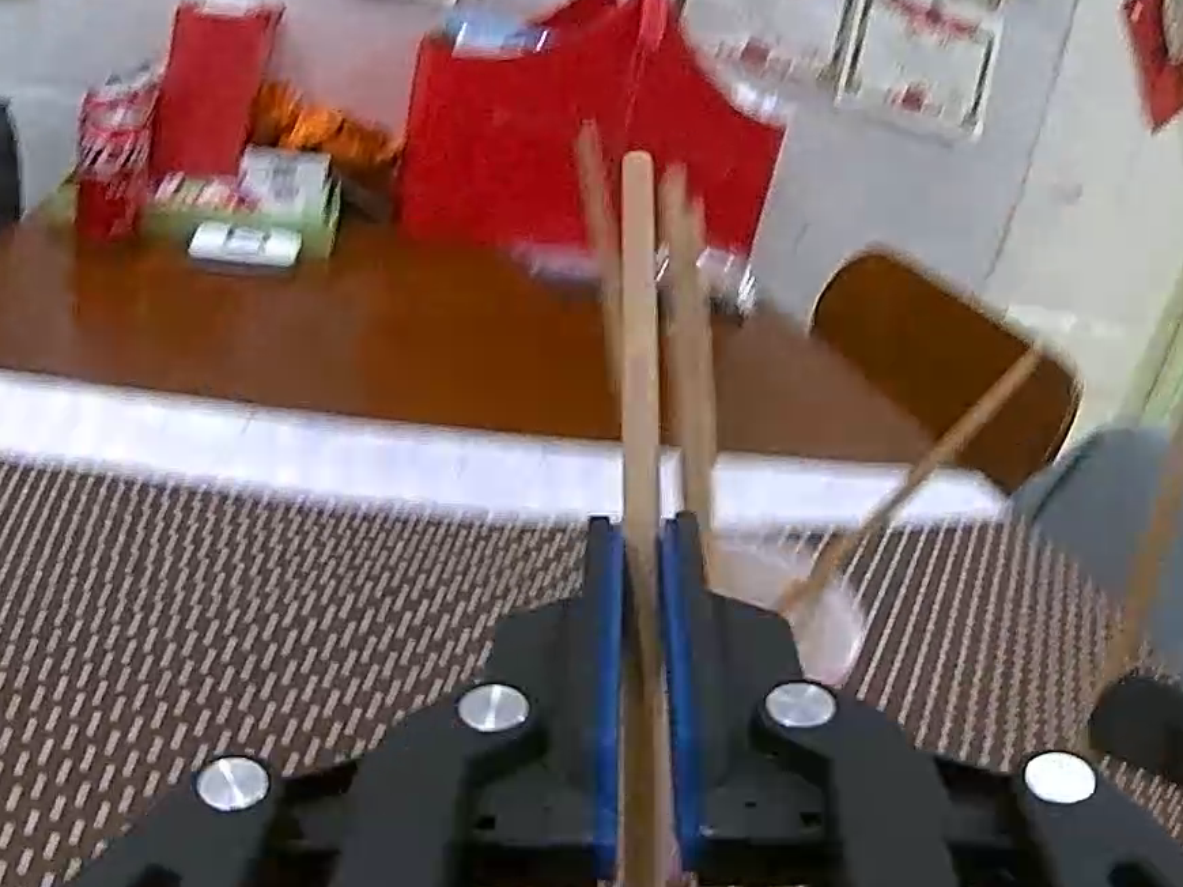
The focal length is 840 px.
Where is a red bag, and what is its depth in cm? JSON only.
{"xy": [492, 124], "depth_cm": 84.3}
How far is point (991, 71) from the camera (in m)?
1.23
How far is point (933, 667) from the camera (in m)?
0.41
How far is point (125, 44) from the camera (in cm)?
84.2
